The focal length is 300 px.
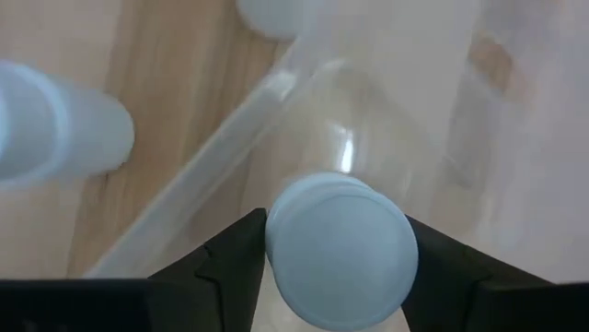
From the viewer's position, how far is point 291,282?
0.234 feet

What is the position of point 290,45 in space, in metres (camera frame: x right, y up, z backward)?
(-0.003, 0.060, -0.147)

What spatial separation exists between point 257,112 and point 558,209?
0.174 meters

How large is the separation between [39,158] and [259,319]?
0.121 m

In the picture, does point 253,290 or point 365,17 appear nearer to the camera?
point 253,290

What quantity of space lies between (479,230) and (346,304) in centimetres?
12.7

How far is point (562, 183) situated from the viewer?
16.4 centimetres

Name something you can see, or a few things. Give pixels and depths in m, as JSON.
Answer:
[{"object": "cap", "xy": [343, 242], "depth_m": 0.071}]

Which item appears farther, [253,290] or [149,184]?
[149,184]

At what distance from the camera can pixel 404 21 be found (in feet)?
0.495

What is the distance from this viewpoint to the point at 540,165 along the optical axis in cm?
16.2

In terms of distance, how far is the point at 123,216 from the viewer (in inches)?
5.78

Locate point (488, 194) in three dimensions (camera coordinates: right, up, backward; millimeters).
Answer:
(104, -14, -161)

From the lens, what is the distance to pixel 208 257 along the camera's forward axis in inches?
2.65

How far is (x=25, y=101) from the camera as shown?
8.1 cm

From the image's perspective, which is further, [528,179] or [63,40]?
[528,179]

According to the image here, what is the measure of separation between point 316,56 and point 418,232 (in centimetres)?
10.2

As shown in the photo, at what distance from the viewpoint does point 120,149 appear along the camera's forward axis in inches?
5.26
